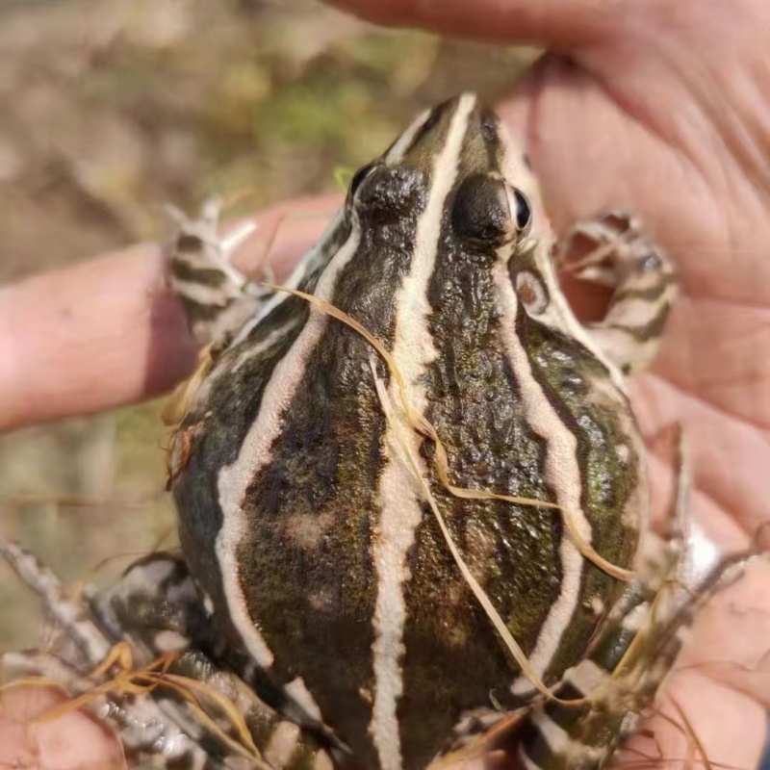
[request] I'd like the distance from the camera to the spot at (653, 419).
[reply] Approximately 0.165 meters.
[request] In this picture, how far from the camera is the dry grass blade seen at (437, 442)?
[reply] It's about 0.122 meters away.
[request] quick q: the spot at (365, 277) under 0.21 meters from the cam? True or false?
[reply] True
[request] Distance, the dry grass blade seen at (437, 442) to the spot at (418, 629)?
[reply] Close to 0.019 meters.
